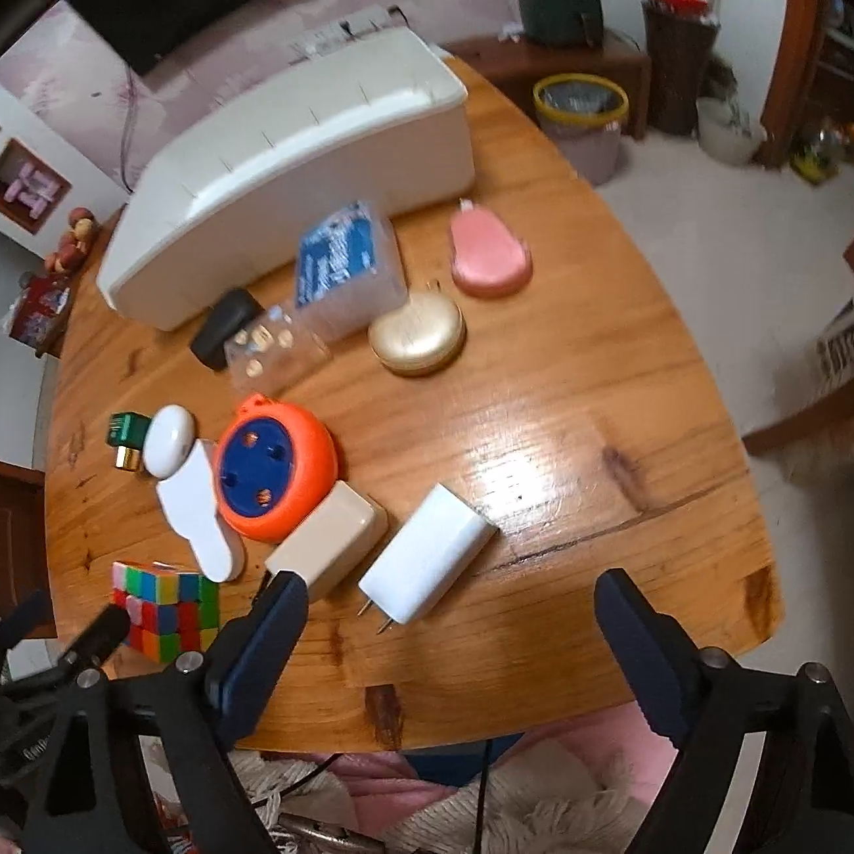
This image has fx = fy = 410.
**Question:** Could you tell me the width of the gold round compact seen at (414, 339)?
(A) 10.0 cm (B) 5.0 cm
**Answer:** B

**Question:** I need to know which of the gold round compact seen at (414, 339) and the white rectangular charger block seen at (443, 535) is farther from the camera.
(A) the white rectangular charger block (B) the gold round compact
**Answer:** B

